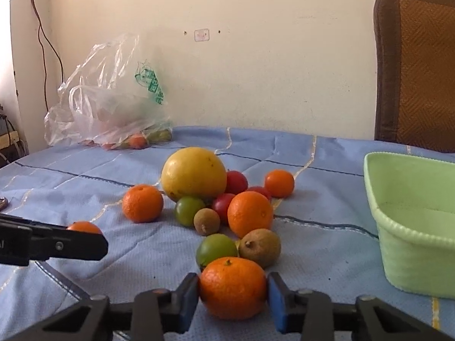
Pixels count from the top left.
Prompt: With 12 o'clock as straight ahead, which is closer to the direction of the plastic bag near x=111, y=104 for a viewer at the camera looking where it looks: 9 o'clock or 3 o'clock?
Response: 9 o'clock.

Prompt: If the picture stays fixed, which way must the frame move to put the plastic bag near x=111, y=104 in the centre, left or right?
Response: Left.

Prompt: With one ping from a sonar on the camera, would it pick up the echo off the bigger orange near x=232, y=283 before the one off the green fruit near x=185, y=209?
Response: Yes.

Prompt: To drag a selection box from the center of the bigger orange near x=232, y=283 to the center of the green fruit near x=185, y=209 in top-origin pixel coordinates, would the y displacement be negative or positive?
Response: Negative.

